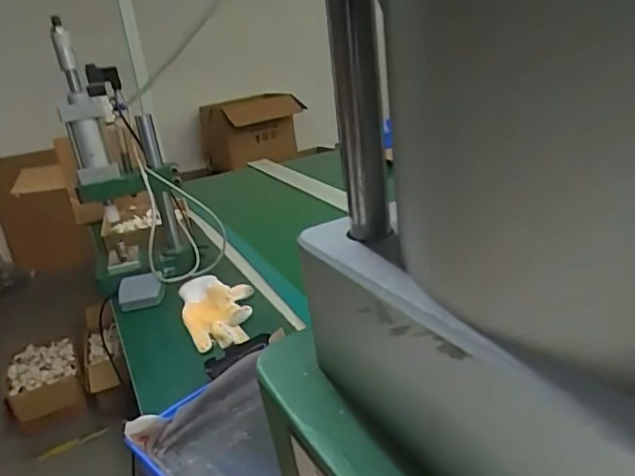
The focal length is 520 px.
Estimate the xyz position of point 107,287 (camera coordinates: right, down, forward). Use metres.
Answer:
(-0.414, 0.097, 1.029)

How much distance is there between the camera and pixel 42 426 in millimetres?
1814

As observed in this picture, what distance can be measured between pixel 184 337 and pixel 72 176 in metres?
0.736

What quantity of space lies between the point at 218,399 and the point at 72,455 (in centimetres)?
143.3

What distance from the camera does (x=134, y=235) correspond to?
1195 millimetres

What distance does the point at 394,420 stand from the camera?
104 mm

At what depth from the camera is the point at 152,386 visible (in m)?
0.914

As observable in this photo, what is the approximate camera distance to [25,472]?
1778 millimetres

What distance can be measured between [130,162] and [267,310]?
0.408m

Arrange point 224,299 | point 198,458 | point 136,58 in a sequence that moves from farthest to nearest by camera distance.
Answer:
point 136,58 > point 224,299 > point 198,458

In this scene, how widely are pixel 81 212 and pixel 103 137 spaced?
1.627ft

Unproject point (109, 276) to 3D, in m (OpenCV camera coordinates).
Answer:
(-0.411, 0.076, 1.035)

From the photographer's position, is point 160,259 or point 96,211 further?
point 96,211

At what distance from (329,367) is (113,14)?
1.880 metres

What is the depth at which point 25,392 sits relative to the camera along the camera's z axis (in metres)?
1.853

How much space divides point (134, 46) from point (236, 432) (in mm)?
1430

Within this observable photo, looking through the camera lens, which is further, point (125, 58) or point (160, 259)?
point (125, 58)

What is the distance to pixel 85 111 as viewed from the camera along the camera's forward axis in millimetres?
923

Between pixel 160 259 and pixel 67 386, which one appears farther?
pixel 67 386

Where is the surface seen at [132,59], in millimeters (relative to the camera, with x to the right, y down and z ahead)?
(-611, -591, 1728)

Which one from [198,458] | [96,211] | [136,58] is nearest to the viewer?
[198,458]

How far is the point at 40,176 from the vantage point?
1.453 meters

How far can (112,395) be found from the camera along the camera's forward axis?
1807mm
